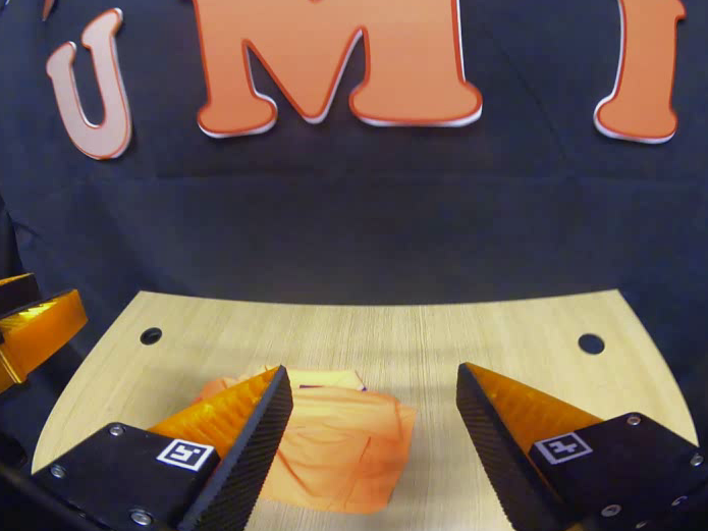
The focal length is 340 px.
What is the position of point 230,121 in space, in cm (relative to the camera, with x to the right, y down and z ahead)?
(-16.6, -21.0, 37.1)

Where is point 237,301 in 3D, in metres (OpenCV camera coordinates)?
(-0.250, 0.091, 0.672)

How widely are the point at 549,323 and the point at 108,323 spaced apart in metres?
0.99

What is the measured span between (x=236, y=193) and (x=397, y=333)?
0.37 meters

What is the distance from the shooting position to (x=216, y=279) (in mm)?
629

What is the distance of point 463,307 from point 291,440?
15.74 inches

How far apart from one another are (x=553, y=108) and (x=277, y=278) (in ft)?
1.78

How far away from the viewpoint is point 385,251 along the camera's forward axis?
1.679 feet

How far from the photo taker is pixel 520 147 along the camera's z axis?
0.34 metres

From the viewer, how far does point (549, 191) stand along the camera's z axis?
0.38 metres

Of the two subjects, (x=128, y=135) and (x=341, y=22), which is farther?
(x=128, y=135)

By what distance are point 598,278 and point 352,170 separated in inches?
20.19

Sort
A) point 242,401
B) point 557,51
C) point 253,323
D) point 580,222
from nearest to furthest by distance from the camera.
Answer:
1. point 242,401
2. point 557,51
3. point 580,222
4. point 253,323

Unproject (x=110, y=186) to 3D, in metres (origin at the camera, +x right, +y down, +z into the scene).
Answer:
(-0.483, -0.161, 0.494)

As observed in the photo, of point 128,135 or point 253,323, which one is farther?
point 253,323

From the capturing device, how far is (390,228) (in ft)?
1.56

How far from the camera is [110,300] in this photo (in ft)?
2.27

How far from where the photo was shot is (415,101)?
0.32m

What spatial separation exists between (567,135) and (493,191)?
0.14 metres

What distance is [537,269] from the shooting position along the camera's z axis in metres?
0.50

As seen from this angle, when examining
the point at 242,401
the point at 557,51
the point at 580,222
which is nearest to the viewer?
the point at 242,401

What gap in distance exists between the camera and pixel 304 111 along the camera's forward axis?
35.2 centimetres

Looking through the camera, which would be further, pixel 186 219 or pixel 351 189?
pixel 186 219
